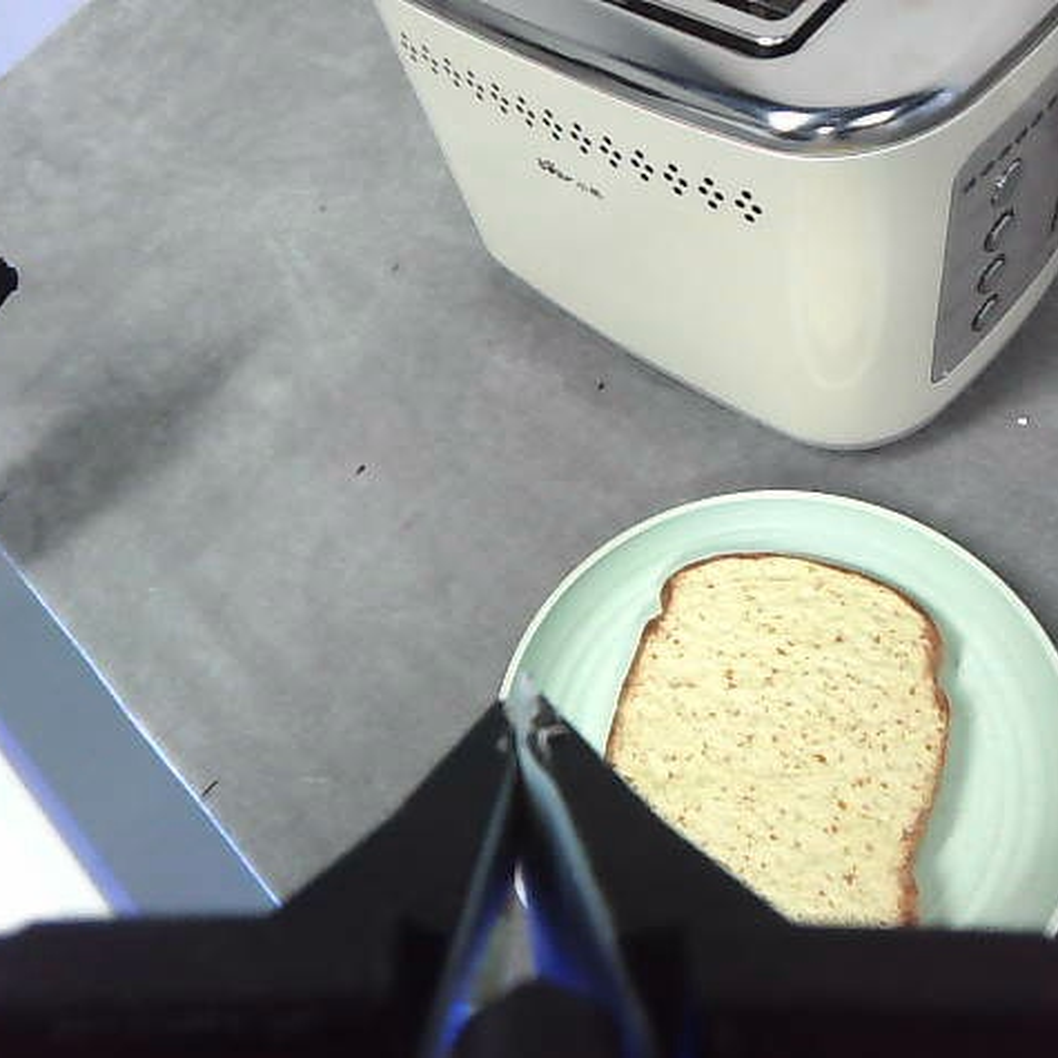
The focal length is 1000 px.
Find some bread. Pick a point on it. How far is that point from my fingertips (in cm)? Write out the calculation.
Where the fingertips would meet: pixel (531, 772), depth ≈ 12.3 cm
Bread: pixel (780, 718), depth ≈ 35.4 cm
Ahead = object depth − fingertip depth = 35.4 − 12.3 = 23.1 cm
Right of the fingertips ≈ 9.0 cm
Down from the fingertips ≈ 3.6 cm
Distance = √(ahead² + right² + down²) = √(23.1² + 9.0² + 3.6²) = 25.1 cm
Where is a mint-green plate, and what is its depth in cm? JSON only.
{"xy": [1007, 834], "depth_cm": 33.4}
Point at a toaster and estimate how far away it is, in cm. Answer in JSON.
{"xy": [805, 201], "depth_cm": 28.6}
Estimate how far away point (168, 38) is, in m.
0.691
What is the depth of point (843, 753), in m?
0.342
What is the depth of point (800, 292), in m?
0.323
